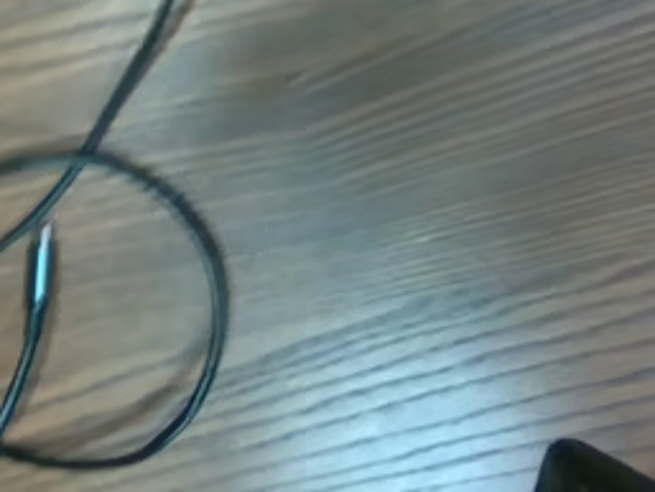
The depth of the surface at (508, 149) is 11.5 inches.
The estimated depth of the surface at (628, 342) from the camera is 12.5 inches.
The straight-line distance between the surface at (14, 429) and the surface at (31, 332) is 2.3 inches.
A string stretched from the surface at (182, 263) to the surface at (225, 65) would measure 3.0 inches.
